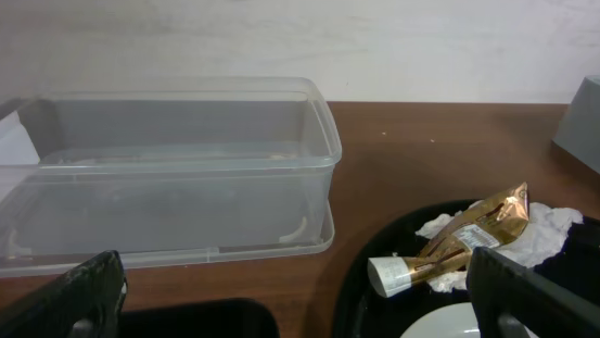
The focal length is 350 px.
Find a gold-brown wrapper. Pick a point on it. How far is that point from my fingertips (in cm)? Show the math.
Where the fingertips would meet: pixel (295, 268), depth: about 9.5 cm
Gold-brown wrapper: pixel (489, 224), depth: about 30.2 cm
Ahead = object depth - fingertip depth = 30.2 - 9.5 = 20.7 cm
Right of the fingertips: about 16.6 cm
Down from the fingertips: about 3.6 cm
Distance = sqrt(ahead^2 + right^2 + down^2) = sqrt(20.7^2 + 16.6^2 + 3.6^2) = 26.8 cm
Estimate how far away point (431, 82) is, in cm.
63.8
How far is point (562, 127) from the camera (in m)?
0.53
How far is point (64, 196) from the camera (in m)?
0.27
